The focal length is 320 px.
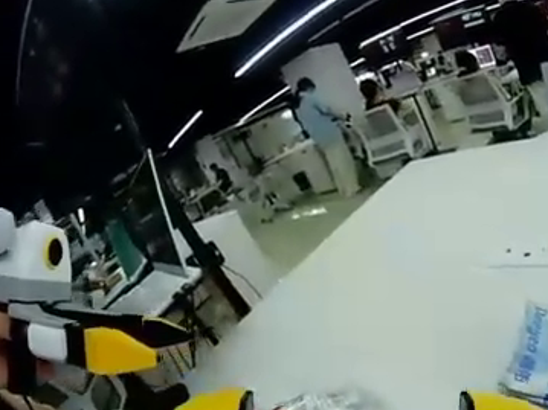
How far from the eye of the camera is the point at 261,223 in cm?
486.8

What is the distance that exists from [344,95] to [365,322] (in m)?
5.375

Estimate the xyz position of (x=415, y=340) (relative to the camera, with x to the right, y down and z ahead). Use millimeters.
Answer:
(170, 166, 342)

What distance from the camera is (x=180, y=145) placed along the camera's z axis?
5273 mm

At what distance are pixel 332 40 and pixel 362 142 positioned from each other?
3145 millimetres

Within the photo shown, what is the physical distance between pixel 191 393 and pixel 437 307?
44.2 cm

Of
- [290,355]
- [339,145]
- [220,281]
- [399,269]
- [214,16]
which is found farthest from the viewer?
[339,145]

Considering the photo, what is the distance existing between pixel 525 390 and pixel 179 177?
17.738 ft

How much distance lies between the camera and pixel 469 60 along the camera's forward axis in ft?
6.721

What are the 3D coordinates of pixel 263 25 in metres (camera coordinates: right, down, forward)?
(-0.282, -2.518, 4.034)

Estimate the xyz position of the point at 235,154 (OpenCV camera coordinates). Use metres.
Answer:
(-0.653, -0.842, 5.351)

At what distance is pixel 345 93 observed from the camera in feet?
17.351

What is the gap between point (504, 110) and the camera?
78.92 inches

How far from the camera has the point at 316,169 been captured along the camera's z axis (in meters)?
4.486

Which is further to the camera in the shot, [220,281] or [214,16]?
[214,16]

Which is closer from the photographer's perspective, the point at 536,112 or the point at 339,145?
the point at 536,112

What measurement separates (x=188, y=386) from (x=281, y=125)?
198.61 inches

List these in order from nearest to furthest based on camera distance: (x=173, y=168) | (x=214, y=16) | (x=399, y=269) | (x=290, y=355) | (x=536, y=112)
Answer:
(x=290, y=355) < (x=399, y=269) < (x=536, y=112) < (x=214, y=16) < (x=173, y=168)

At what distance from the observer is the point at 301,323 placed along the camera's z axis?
522 mm

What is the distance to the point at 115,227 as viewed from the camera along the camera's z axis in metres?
1.291

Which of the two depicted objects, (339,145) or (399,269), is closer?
(399,269)

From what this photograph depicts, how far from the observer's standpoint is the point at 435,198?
2.254 feet

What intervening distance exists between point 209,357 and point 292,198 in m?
4.362
